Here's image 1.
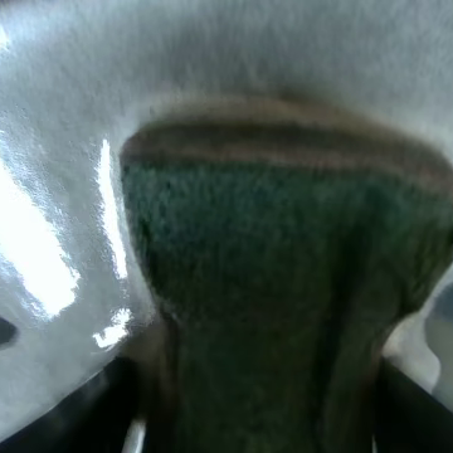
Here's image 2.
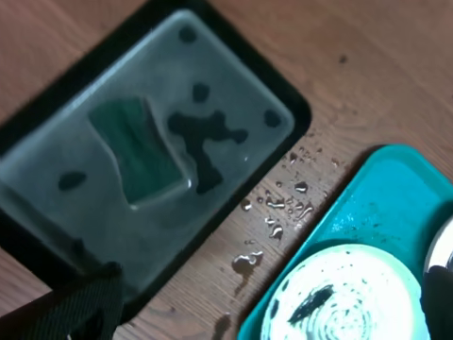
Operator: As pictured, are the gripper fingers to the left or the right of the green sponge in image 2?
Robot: right
